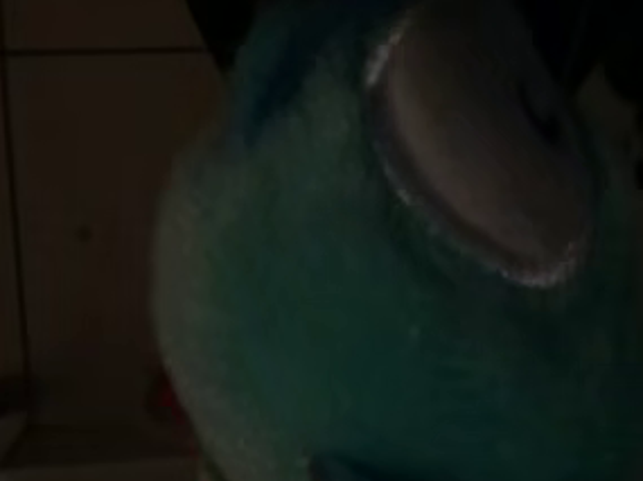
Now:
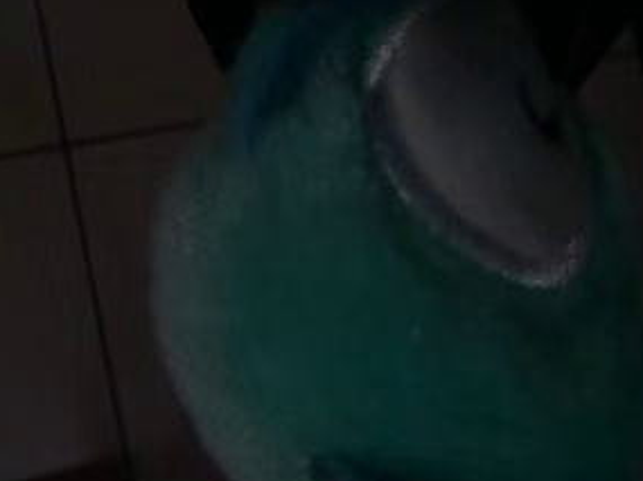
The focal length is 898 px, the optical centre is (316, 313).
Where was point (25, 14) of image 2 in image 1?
out of view
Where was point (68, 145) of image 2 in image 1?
[6, 54]
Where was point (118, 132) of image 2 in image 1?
[59, 47]
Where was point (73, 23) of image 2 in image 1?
out of view
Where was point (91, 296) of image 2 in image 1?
[11, 212]
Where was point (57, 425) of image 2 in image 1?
out of view
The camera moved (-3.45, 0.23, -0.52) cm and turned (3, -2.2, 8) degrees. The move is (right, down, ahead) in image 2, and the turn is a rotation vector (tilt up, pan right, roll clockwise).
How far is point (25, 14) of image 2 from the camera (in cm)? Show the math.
In image 1: out of view, so can't triangulate
Depth by eye ≈ 61.9 cm
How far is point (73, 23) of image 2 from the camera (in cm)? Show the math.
In image 1: out of view, so can't triangulate
Depth by eye ≈ 62.3 cm
